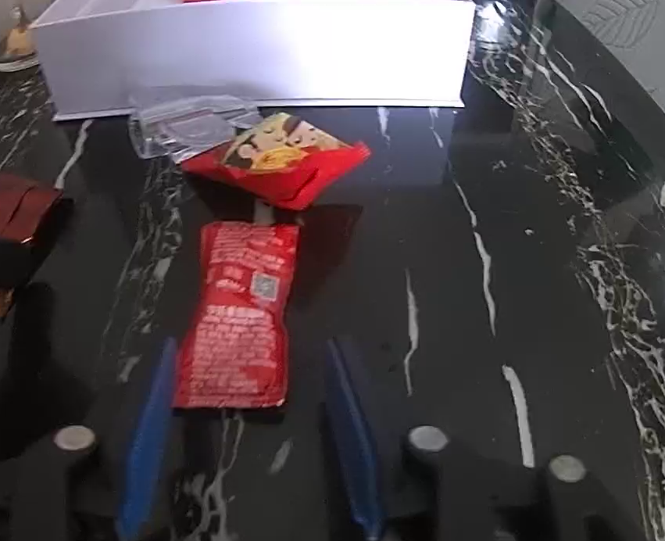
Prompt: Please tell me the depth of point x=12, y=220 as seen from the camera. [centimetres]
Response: 16.4 cm

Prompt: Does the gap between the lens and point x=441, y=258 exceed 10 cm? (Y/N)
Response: Y

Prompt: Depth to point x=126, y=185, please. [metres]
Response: 0.195 m

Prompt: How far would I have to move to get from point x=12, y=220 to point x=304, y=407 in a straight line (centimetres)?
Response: 13.8 cm

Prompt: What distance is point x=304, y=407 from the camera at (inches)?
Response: 5.5 in

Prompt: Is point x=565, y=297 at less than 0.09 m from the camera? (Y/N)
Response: N

